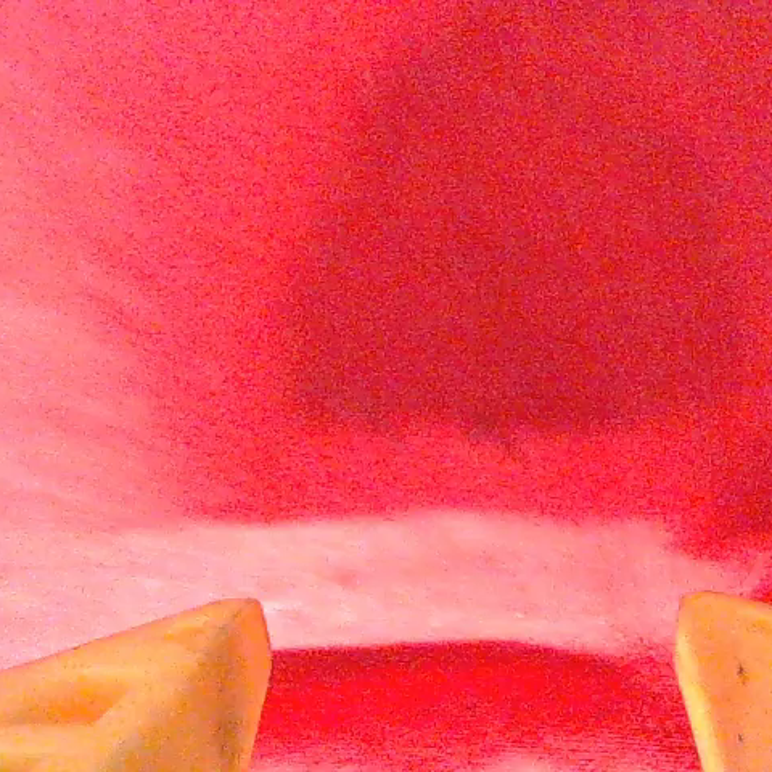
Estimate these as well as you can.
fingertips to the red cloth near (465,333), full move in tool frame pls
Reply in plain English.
Roughly 0.001 m to the left, 0.037 m up and 0.025 m forward.
